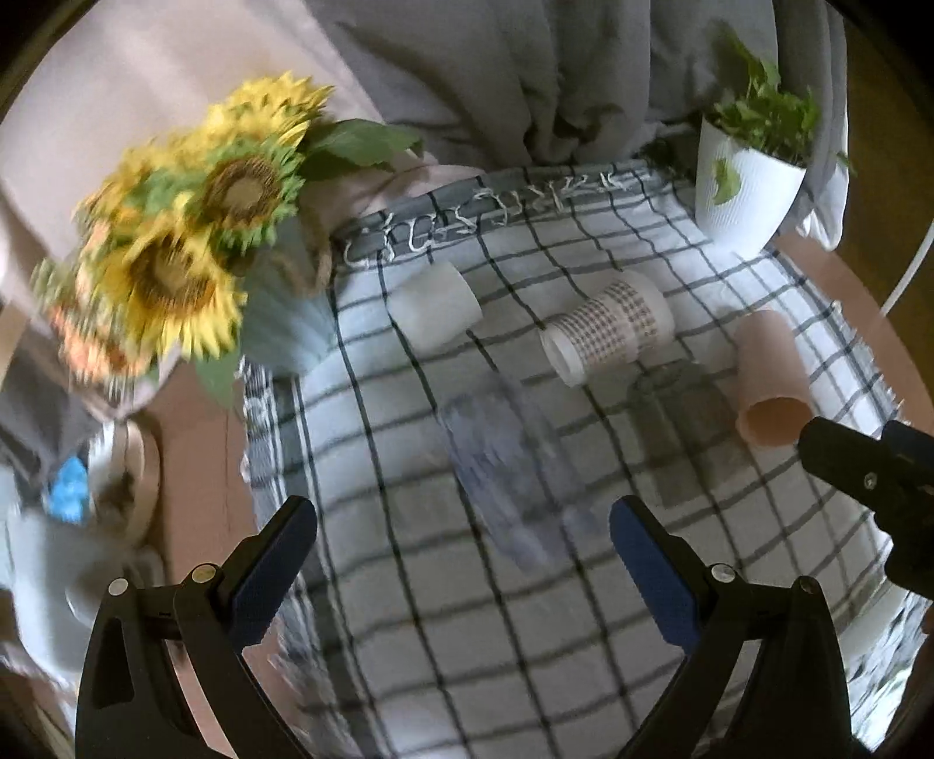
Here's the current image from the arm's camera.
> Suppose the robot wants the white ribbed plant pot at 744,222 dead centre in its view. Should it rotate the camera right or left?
right
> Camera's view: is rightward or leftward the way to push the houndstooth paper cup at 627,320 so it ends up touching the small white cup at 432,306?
leftward
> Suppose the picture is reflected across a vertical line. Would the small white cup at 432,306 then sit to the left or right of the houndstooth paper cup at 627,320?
right
